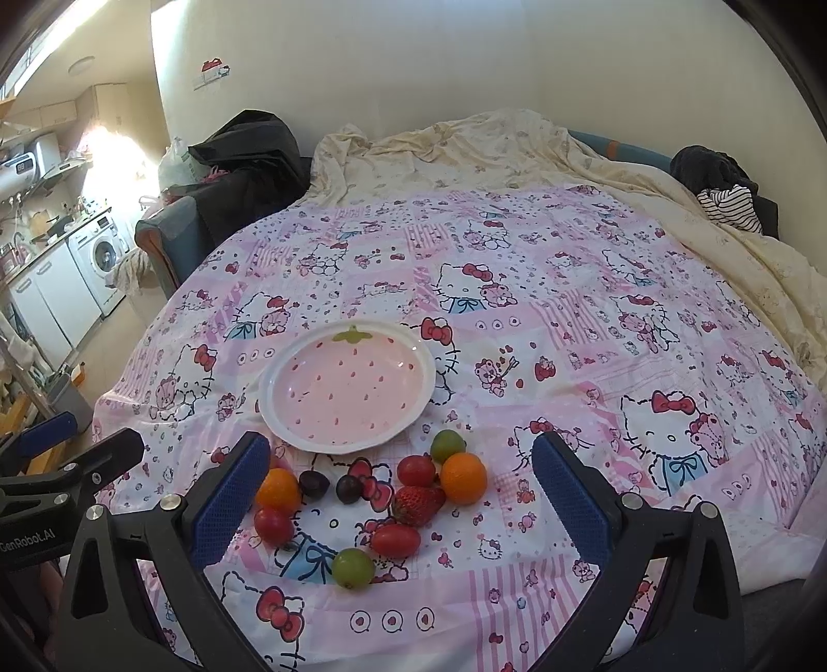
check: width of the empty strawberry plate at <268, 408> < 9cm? No
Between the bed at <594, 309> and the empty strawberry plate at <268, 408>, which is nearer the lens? empty strawberry plate
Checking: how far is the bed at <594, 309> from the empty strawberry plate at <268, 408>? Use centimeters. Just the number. 43.1
